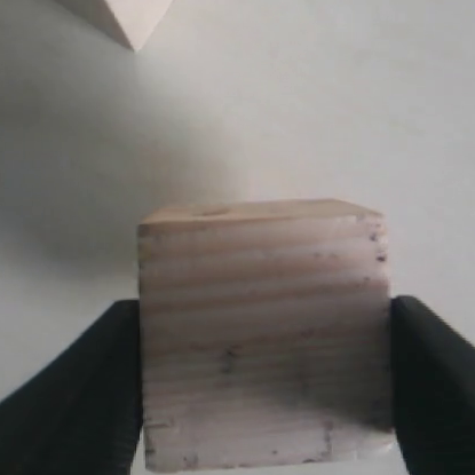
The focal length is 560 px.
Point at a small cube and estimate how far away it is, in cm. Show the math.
Location: (264, 300)
Opposite edges: (142, 339), (387, 330)
Size in the image = sqrt((387 - 142)**2 + (339 - 330)**2) = 245 px
True size ~ 4.6 cm
Distance from the camera = focal length * true size / size in the image = 560 * 4.6 / 245 = 10.5 cm
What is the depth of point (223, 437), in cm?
7.0
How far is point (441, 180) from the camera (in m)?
0.19
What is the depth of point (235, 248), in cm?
10.6
